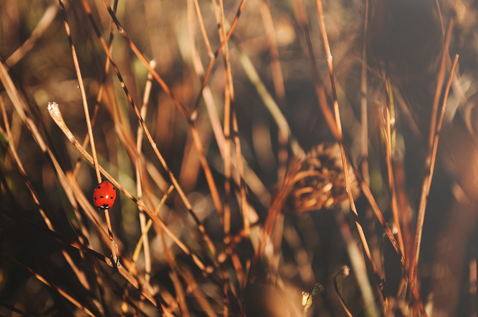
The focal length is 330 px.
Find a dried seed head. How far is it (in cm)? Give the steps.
Position in the image: (320, 181)
Edge pixels: (294, 215), (339, 148)
Size in pixels = √((339 - 294)² + (215 - 148)²) = 81 px
Real size ≈ 2.5 cm
Distance from the camera = focal length · real size / size in pixels = 330 · 2.5 / 81 = 10.2 cm
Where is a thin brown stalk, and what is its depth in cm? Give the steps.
Position in the image: (140, 178)
Edge pixels: (140, 304), (153, 59)
Size in pixels = √((153 - 140)² + (304 - 59)²) = 245 px
Real size ≈ 7.0 cm
Distance from the camera = focal length · real size / size in pixels = 330 · 7.0 / 245 = 9.4 cm
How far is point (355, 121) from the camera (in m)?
0.137
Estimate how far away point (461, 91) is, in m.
0.107
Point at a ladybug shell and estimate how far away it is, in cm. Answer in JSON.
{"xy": [104, 195], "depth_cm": 7.8}
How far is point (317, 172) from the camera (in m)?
0.100
